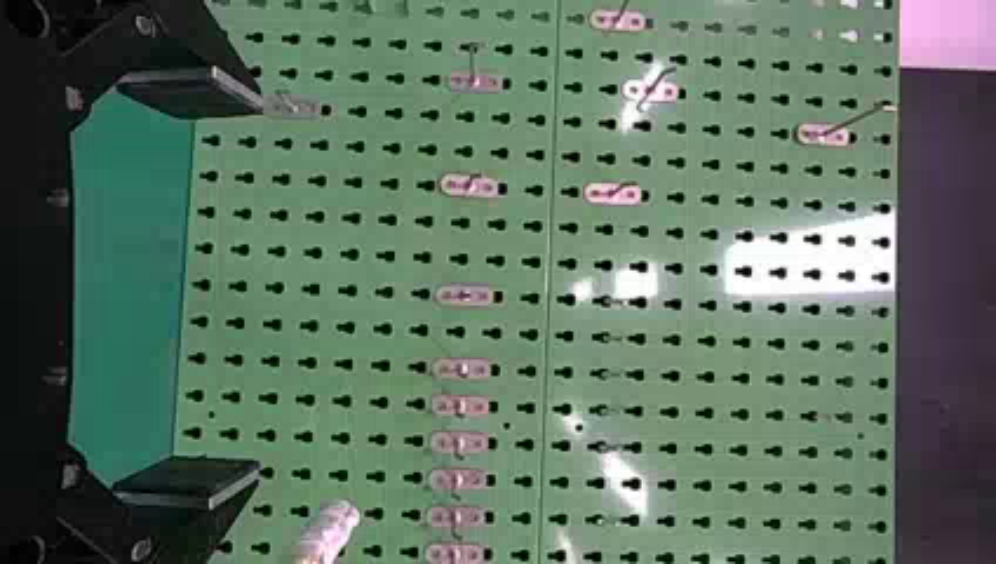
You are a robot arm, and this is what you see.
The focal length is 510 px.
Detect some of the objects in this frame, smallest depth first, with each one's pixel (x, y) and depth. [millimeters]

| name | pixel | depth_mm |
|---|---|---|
| metal pegboard hook | [283, 104] | 696 |
| green pegboard | [567, 280] | 699 |

